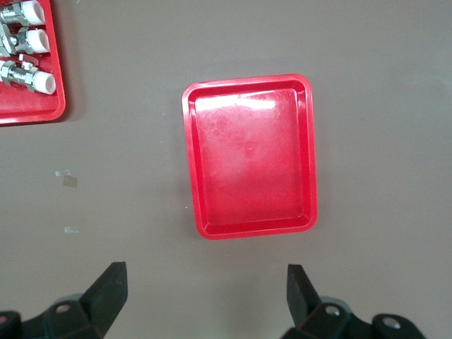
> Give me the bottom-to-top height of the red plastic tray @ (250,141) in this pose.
3.1 centimeters
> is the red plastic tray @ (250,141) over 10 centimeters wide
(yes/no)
Yes
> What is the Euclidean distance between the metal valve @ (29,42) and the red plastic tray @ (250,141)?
46.5 centimeters
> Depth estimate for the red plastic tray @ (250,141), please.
59.2 centimeters
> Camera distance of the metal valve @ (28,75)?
51.9 centimeters
